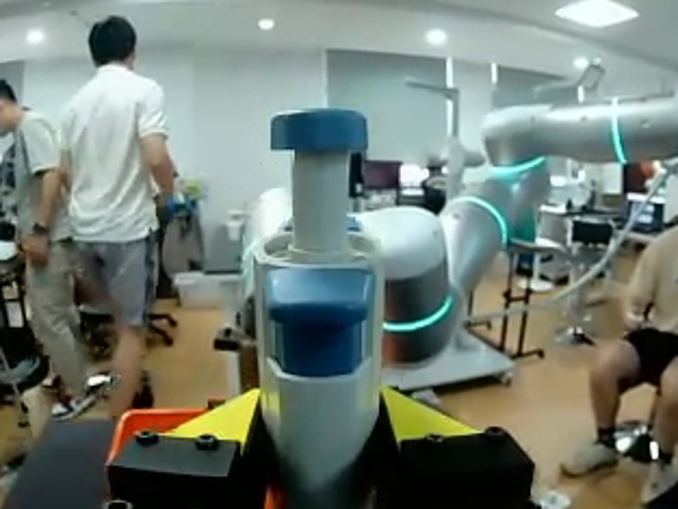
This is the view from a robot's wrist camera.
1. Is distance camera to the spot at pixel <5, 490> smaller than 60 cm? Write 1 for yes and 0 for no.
0
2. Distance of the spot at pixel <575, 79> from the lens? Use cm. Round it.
Close to 553 cm.
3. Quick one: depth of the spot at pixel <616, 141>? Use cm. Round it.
It's 57 cm away.
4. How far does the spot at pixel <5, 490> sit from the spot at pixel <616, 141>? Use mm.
~2109 mm
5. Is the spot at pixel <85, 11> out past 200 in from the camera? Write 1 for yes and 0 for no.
0
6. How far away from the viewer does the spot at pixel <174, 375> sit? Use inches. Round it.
Roughly 95 in.
